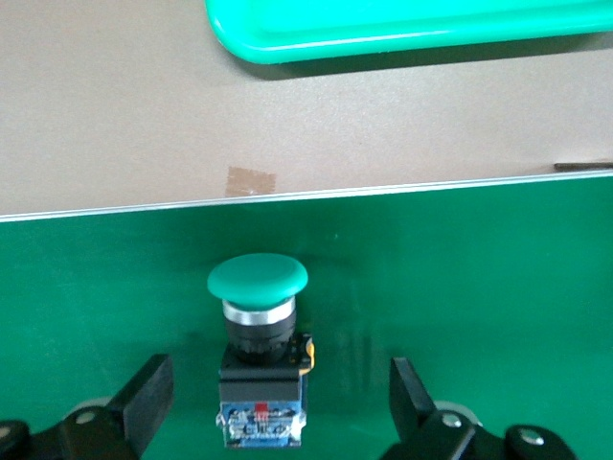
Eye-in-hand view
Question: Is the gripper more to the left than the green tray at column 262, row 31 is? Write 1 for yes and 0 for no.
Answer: 0

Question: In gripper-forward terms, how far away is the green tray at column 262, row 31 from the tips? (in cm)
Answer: 6.2 centimeters

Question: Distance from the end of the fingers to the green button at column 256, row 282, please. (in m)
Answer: 0.045 meters

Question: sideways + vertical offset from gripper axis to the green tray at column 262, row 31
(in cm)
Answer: 1.4 centimeters to the left and 16.6 centimeters up

